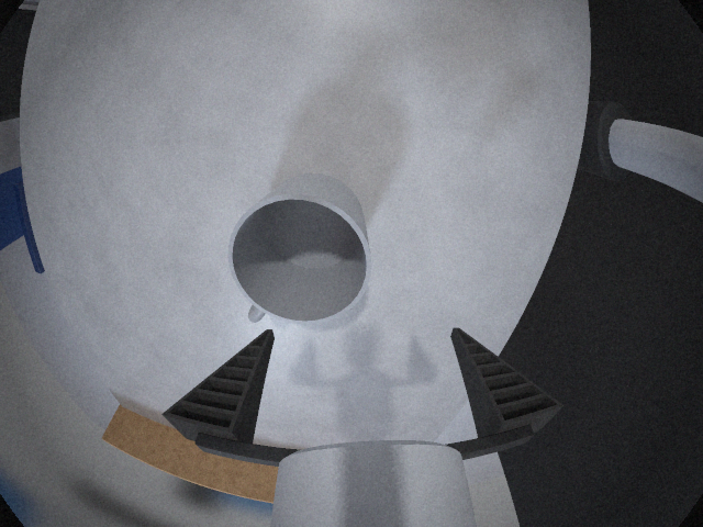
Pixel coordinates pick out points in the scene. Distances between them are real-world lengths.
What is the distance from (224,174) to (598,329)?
0.602 meters

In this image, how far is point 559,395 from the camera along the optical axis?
36.9 centimetres

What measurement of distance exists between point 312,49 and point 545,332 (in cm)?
64.3

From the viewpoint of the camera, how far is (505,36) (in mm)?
135

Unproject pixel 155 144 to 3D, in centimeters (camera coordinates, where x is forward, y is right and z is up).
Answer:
(17.6, -18.2, 11.0)

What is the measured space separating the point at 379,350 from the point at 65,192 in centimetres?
46.4

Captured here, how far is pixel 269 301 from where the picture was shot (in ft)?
0.573

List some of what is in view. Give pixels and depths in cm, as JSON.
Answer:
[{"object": "mug", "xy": [302, 251], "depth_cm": 22.6}]

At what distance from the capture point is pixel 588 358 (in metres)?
0.323

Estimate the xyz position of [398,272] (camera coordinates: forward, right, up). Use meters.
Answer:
(0.242, 0.044, -0.009)

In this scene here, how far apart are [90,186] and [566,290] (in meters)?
0.801

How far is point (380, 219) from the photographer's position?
217mm

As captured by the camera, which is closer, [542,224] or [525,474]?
[542,224]

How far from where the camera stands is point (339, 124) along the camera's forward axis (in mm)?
181

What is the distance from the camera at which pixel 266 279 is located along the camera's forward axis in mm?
188

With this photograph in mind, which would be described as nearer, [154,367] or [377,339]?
[377,339]

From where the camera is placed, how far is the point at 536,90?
0.157 meters

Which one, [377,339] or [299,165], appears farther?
[377,339]
